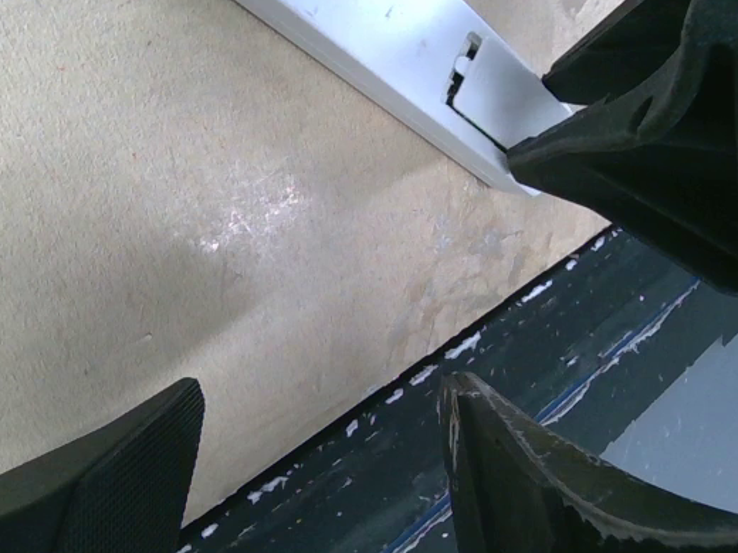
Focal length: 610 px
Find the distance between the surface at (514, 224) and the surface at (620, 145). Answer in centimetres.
11.0 cm
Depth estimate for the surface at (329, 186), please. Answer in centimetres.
19.1 cm
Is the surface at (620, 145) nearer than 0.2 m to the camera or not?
yes
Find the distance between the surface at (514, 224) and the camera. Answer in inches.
9.8 in
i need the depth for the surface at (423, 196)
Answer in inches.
8.5 in
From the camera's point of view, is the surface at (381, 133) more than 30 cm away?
no
